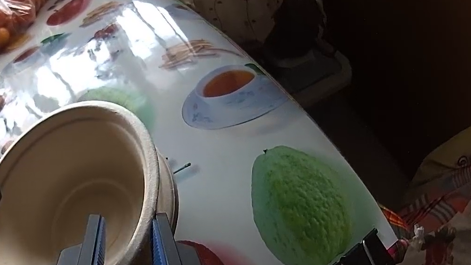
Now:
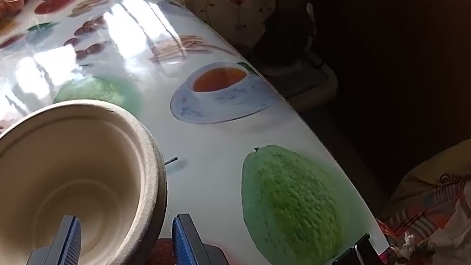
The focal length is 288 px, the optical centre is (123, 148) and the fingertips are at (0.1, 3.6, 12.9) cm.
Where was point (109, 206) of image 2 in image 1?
[124, 205]
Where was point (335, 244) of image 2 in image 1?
[342, 240]
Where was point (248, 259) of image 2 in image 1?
[257, 258]
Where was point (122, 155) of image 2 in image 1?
[129, 154]
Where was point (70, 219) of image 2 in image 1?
[97, 218]
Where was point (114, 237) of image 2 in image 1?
[127, 236]
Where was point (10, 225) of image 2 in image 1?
[31, 229]
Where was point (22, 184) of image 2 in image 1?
[41, 188]
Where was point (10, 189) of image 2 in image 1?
[30, 194]
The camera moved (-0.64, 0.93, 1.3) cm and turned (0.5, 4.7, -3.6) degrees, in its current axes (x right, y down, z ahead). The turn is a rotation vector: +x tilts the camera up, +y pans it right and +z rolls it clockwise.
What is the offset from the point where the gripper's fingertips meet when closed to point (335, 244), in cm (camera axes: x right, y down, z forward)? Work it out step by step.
Match in image 1: (342, 240)
Lens distortion: too large to triangulate
Depth: about 13.8 cm
Right of the camera: about 13.4 cm
Down from the camera: about 6.1 cm
Offset = (right, down, depth) - fingertips = (13.4, 6.1, 13.8) - (0.1, 3.6, 12.9) = (13.3, 2.5, 0.9) cm
Between the fingers? no
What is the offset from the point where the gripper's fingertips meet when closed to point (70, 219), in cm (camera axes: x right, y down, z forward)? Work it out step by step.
Match in image 1: (97, 218)
Lens distortion: too large to triangulate
Depth: about 11.2 cm
Right of the camera = (x - centre x) * depth / focal length = (70 - 123) * 11.2 / 288 = -2.1 cm
Down from the camera = (y - centre y) * depth / focal length = (219 - 148) * 11.2 / 288 = 2.8 cm
Offset = (right, down, depth) - fingertips = (-2.1, 2.8, 11.2) - (0.1, 3.6, 12.9) = (-2.2, -0.8, -1.7) cm
Between the fingers? maybe
